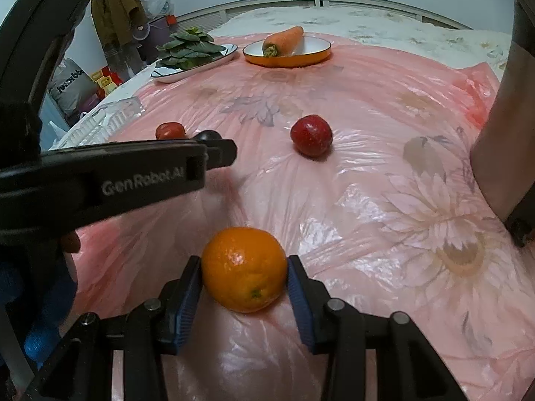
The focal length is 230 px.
Operator: Is the orange at pixel (242, 261) too wide for gripper fingers that max out at 20 millimetres? Reply YES or NO.
Robot: YES
Operator: Would a robot that picked up the dark fruit at pixel (310, 133) and carried it to the orange at pixel (242, 261) need to move it farther from the camera or closer to the camera?
Robot: closer
Operator: On the screen, to get to the orange at pixel (242, 261), which vertical direction does the dark fruit at pixel (310, 133) need to take?
Robot: down
